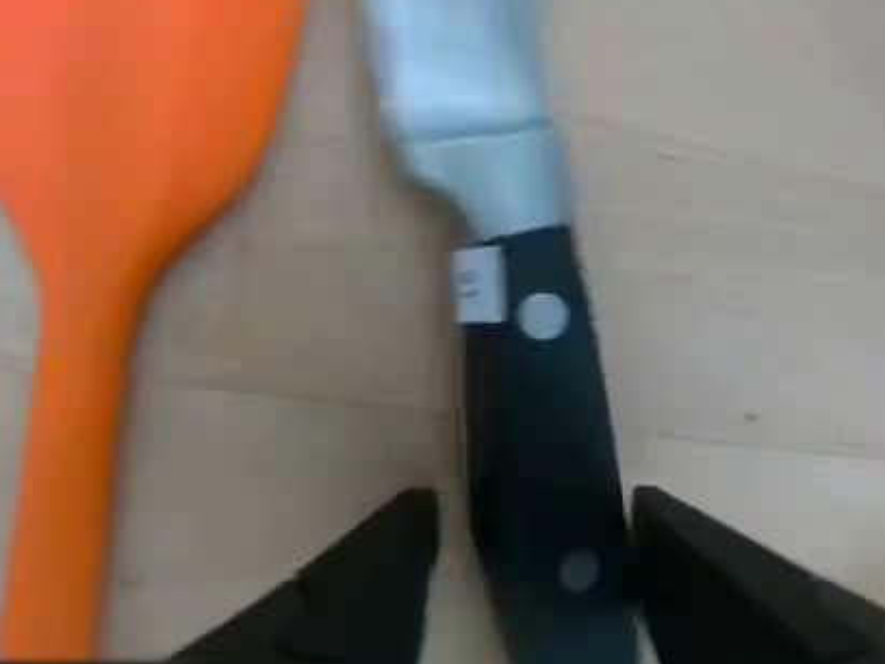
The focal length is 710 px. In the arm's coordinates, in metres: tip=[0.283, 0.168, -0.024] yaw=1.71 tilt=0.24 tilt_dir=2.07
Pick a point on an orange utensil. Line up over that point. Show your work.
Orange utensil: pixel (109, 87)
Going straight down, the gripper lands at: (519, 512)
Error right in the image ≈ -0.050 m
Error up in the image ≈ 0.060 m
Image right, in the arm's axes = (cos(yaw), sin(yaw)) = (cos(1.71), sin(1.71)) = (-0.139, 0.990)
Image up, in the arm's axes = (-sin(yaw), cos(yaw)) = (-0.990, -0.139)
Move = error right · image right + error up · image up = -0.050 · (-0.139, 0.990) + 0.060 · (-0.990, -0.139) = (-0.052, -0.058) m
New position = tip + move = (0.283, 0.168) + (-0.052, -0.058) = (0.231, 0.110) m
Length of the move = √((-0.052)² + (-0.058)²) = 0.078 m
Lined up before moving (within 0.02 m)? 0.078 ≥ 0.02, so no
